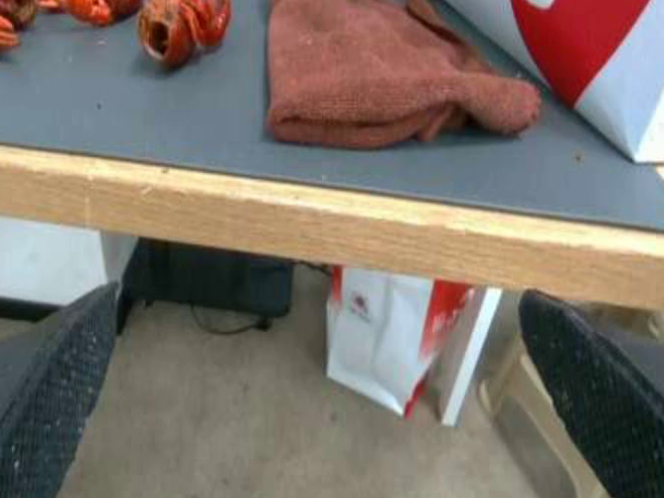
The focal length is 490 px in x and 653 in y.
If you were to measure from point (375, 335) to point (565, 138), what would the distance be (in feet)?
2.581

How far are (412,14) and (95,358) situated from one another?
33.5 cm

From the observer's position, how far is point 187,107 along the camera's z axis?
23.9 centimetres

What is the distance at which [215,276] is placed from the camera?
1.206 meters

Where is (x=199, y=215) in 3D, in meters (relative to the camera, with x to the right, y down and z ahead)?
(-0.057, -0.011, 0.203)

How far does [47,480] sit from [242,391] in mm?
969

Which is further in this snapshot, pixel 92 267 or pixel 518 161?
pixel 92 267

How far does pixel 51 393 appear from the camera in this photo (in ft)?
0.273

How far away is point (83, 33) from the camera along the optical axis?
291 millimetres

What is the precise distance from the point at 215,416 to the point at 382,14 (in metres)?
0.806

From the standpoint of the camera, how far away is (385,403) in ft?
3.397

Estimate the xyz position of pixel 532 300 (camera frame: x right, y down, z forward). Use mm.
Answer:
(47, 9, 121)

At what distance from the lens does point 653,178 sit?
9.92 inches

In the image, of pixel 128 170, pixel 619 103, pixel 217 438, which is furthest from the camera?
pixel 217 438

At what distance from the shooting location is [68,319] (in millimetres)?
94

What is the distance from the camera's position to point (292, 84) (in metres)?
0.230

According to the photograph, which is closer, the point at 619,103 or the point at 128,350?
the point at 619,103
